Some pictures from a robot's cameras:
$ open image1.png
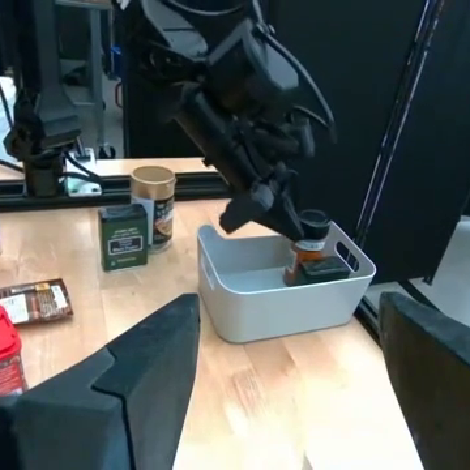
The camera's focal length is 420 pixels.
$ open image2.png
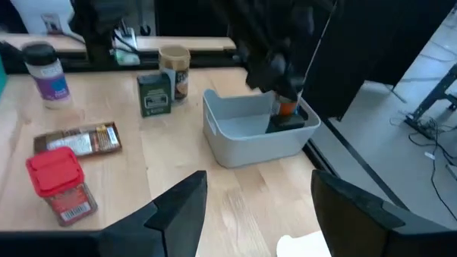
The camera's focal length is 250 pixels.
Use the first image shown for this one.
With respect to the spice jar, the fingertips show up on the left side of the frame.
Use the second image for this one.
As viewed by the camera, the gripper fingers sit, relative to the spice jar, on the right.
